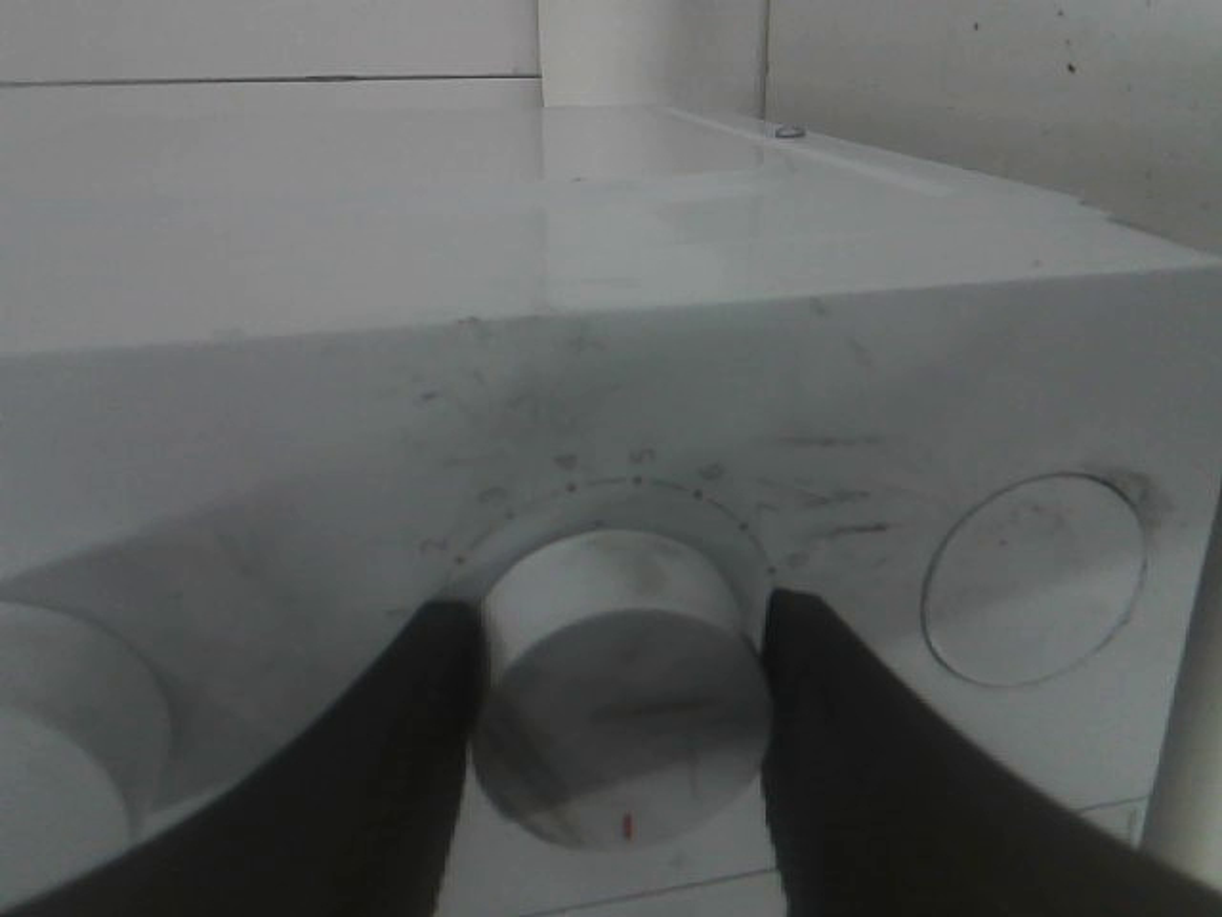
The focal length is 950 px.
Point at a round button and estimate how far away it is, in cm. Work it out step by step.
Pixel: (1032, 583)
Opposite edges: (932, 652), (1137, 506)
Apparent span = √((1137 - 932)² + (652 - 506)²) = 252 px
Real span ≈ 3.6 cm
Distance = focal length × real span / apparent span = 950 × 3.6 / 252 = 13.6 cm
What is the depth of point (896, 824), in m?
0.072
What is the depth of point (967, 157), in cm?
23.1
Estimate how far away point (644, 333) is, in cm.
11.5
